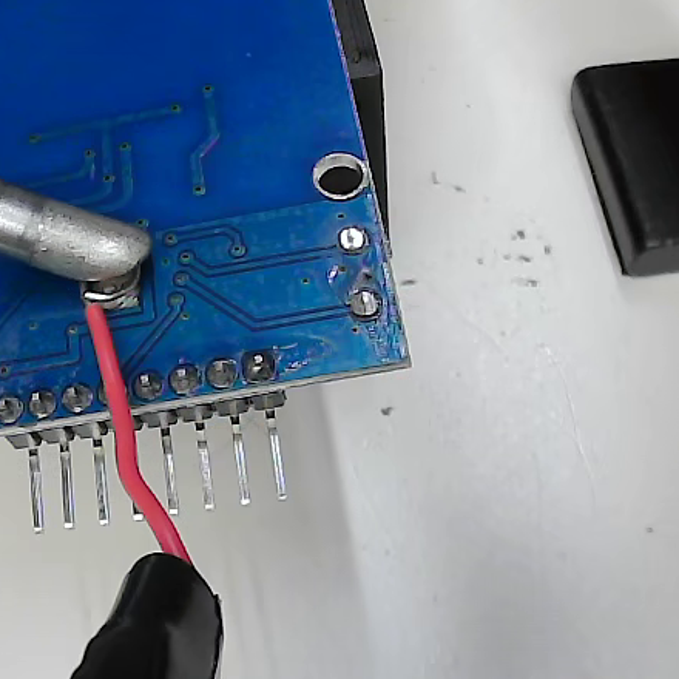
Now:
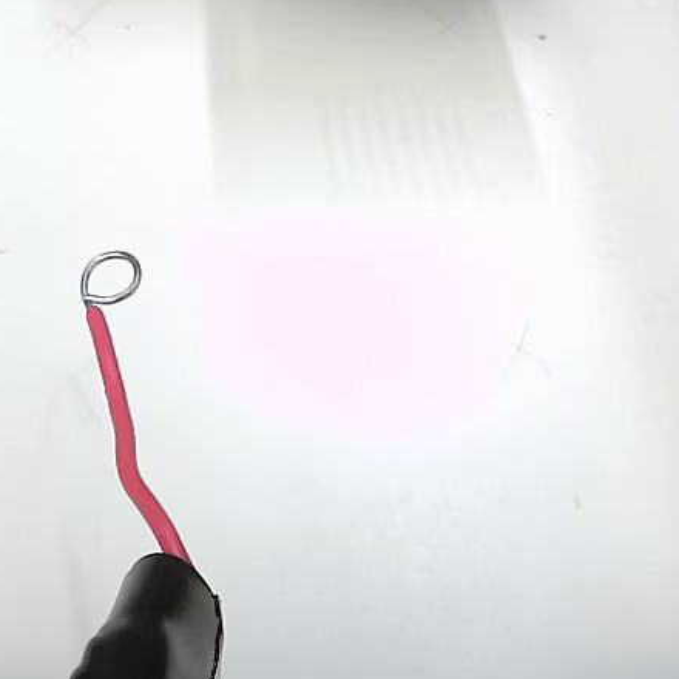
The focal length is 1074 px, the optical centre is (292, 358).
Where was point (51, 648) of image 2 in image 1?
out of view
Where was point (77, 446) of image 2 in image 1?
out of view
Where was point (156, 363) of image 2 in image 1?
out of view
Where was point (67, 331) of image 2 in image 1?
out of view
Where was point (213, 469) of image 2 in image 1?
out of view
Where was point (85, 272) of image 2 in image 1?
out of view
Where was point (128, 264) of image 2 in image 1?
out of view
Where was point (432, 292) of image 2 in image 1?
out of view
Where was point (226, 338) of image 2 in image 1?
out of view
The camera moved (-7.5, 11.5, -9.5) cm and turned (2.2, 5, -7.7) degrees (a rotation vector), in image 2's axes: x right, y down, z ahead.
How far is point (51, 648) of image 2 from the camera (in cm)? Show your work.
Match in image 1: out of view, so can't triangulate
Depth by eye ≈ 22.5 cm
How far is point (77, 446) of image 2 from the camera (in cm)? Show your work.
Match in image 1: out of view, so can't triangulate
Depth by eye ≈ 24.9 cm
